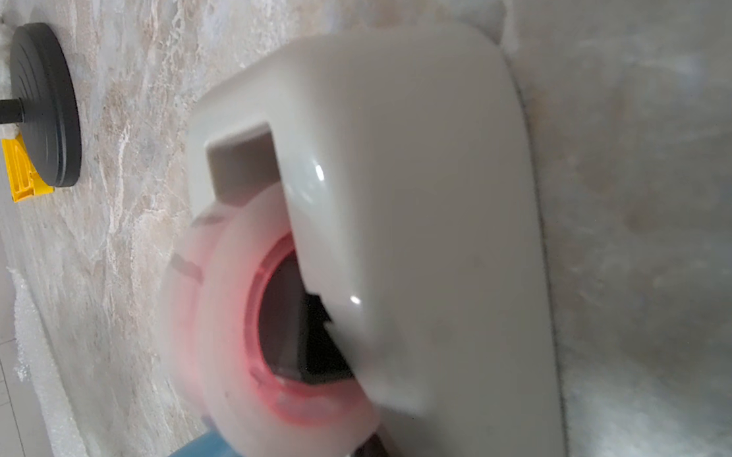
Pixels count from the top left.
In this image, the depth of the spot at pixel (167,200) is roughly 9 inches.
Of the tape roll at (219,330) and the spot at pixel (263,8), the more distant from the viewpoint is the spot at pixel (263,8).
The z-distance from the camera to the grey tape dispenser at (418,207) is 3 inches.
